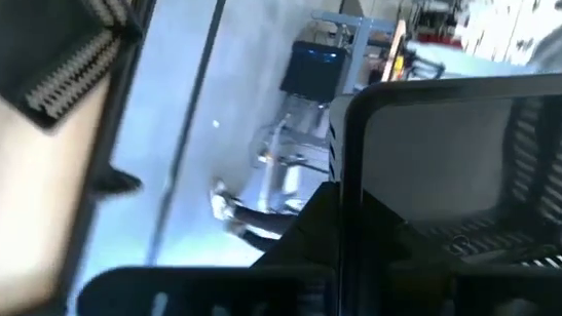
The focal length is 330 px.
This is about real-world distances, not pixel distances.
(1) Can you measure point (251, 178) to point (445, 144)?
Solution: 3.01 meters.
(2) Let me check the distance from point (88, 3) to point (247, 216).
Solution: 2.41 meters.
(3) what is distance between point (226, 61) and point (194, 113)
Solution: 0.42 meters.
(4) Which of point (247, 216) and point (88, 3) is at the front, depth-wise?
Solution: Point (88, 3).
